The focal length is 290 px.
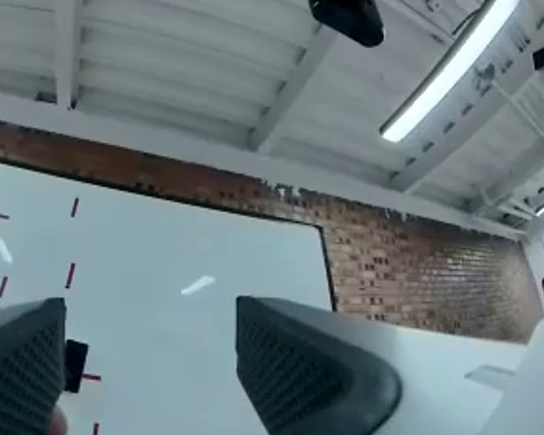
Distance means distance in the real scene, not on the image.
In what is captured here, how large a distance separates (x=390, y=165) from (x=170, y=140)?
2271 mm

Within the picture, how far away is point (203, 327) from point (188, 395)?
170 mm

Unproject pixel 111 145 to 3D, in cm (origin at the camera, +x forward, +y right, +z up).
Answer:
(162.1, -101.2, 45.5)

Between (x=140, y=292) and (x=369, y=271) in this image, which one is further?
(x=369, y=271)

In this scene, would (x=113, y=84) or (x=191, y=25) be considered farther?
(x=113, y=84)

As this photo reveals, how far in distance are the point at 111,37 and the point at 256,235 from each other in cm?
154.1

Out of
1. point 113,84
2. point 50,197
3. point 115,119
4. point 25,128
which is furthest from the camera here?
point 115,119

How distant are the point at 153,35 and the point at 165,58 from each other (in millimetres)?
181

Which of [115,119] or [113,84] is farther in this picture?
[115,119]

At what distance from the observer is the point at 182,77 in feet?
5.796

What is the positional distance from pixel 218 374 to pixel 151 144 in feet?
5.205

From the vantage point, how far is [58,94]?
4.717 feet

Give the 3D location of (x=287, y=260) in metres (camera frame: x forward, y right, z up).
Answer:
(0.973, 0.050, -0.136)

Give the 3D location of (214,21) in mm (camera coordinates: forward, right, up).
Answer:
(1484, -261, 1166)

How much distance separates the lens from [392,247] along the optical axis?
263.9 centimetres

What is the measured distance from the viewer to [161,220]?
788mm

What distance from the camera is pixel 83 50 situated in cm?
138.3

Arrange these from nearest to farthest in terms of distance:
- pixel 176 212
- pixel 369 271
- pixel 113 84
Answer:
pixel 176 212
pixel 113 84
pixel 369 271

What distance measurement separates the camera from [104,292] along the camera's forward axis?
0.614 m

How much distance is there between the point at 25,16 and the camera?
1036mm

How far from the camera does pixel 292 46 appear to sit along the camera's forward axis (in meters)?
1.761

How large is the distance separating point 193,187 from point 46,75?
138.3cm

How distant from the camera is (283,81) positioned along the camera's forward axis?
1996mm
